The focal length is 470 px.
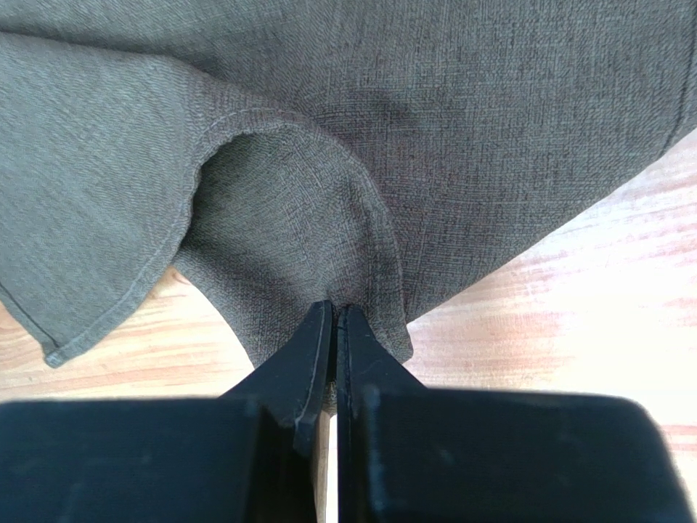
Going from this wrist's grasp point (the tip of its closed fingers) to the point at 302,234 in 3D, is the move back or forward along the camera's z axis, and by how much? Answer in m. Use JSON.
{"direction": "forward", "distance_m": 0.033}

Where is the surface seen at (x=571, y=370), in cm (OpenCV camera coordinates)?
(8.9, 4.4, 18.9)

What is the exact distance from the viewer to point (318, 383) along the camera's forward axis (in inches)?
3.42

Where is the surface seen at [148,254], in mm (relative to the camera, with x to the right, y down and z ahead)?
(-97, -3, 222)

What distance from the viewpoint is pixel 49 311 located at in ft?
0.849

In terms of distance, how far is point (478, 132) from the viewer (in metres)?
0.164

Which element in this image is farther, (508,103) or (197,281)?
(197,281)

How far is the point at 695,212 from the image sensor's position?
0.517 feet

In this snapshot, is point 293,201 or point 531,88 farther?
point 293,201

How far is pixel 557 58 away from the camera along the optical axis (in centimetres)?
14.9

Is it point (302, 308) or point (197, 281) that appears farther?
point (197, 281)

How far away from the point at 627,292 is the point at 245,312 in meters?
0.146

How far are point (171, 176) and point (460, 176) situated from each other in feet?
0.394

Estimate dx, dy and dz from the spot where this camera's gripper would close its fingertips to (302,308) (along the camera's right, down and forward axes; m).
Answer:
(-0.013, 0.002, 0.035)

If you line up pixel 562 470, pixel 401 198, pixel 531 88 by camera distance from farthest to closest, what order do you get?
pixel 401 198, pixel 531 88, pixel 562 470

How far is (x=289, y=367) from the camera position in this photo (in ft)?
0.304

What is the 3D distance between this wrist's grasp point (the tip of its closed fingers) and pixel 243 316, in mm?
59

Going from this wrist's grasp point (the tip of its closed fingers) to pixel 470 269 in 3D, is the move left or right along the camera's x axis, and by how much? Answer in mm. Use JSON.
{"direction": "right", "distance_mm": 51}

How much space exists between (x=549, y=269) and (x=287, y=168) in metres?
0.106

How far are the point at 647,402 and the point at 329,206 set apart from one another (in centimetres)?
14.6

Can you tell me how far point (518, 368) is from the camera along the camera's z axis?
0.196 meters

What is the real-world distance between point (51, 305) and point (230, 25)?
0.612 ft

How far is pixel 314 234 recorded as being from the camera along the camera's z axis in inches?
7.04

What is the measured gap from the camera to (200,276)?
8.04 inches

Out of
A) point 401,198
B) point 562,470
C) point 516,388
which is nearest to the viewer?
point 562,470

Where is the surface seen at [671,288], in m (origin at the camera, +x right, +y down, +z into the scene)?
(0.114, 0.010, 0.168)

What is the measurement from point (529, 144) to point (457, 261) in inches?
1.89
